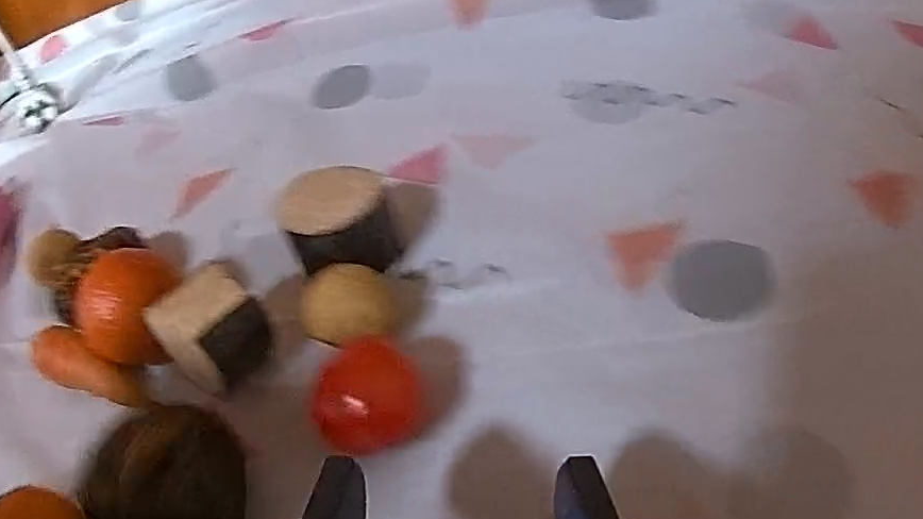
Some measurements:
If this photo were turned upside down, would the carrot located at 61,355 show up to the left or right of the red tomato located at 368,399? right
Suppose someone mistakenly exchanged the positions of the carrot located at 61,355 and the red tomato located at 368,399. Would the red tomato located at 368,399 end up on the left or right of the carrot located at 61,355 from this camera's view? left
